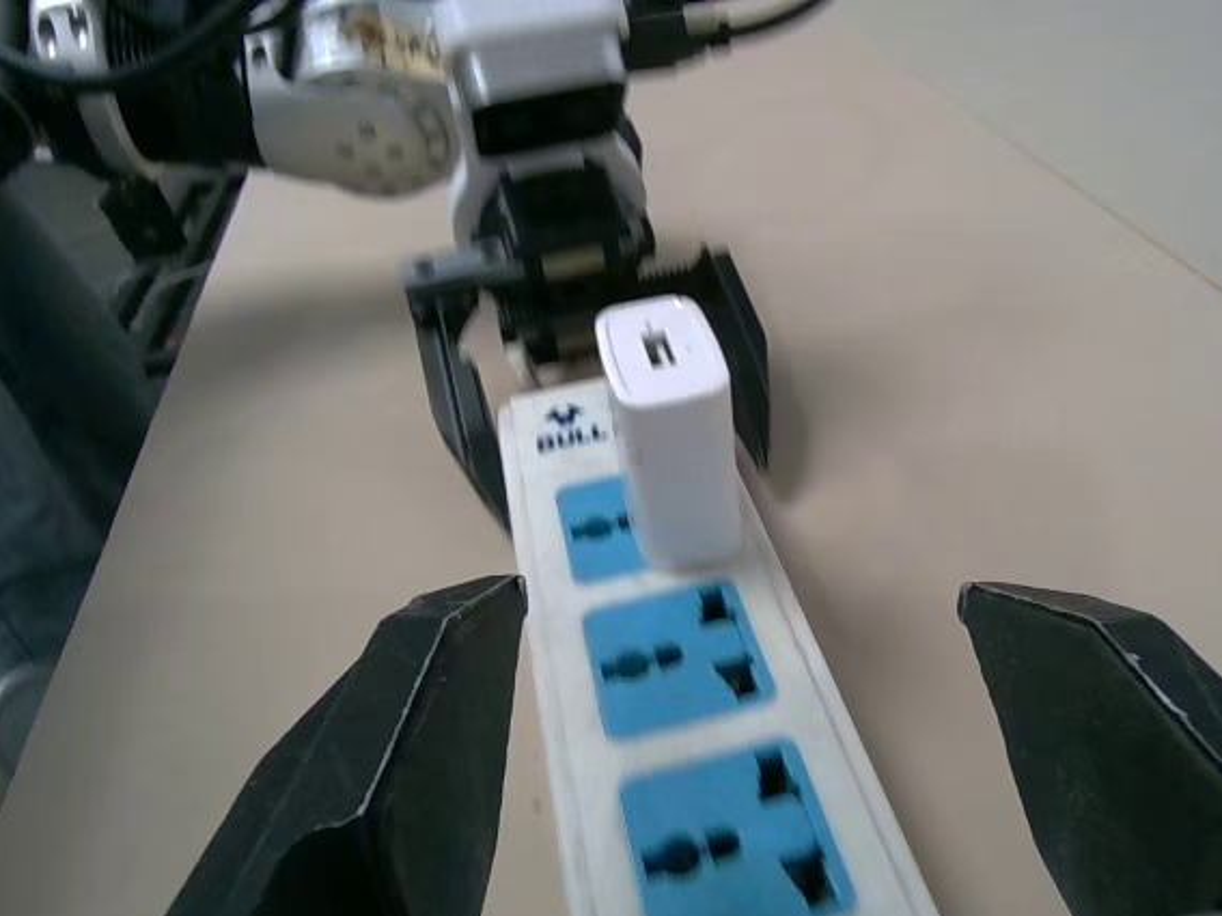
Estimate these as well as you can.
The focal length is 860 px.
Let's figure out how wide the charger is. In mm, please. 22 millimetres
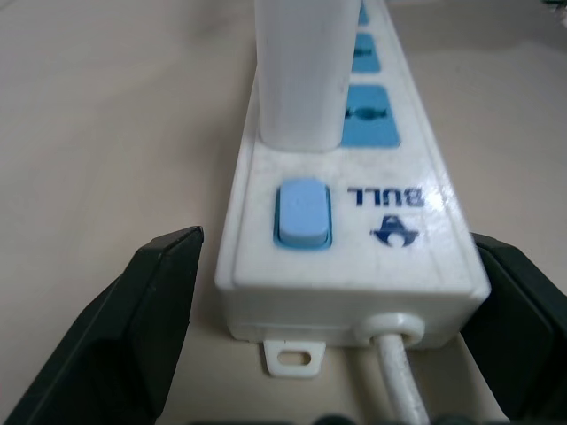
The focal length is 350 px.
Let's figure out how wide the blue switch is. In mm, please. 12 millimetres
